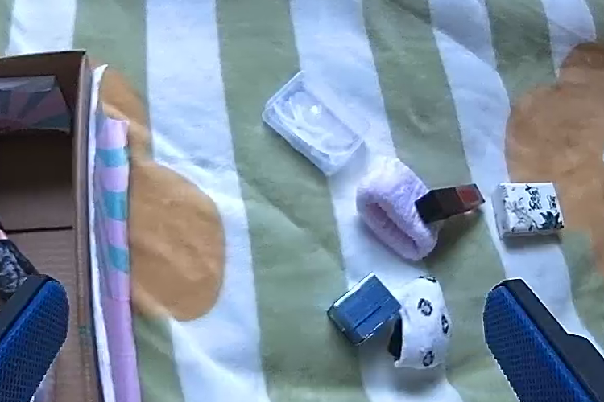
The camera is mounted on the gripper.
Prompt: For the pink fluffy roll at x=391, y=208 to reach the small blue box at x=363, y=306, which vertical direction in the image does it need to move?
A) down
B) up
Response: A

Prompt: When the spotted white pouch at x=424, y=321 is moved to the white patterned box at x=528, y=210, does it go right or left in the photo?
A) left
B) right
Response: B

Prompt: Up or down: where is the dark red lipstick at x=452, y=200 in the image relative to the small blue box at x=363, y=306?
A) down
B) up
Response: B

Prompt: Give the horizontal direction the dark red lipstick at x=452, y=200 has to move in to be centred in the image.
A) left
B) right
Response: A

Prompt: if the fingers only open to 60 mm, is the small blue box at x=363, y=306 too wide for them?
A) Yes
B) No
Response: B

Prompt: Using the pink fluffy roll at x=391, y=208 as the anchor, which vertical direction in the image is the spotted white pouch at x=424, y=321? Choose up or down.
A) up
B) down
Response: B

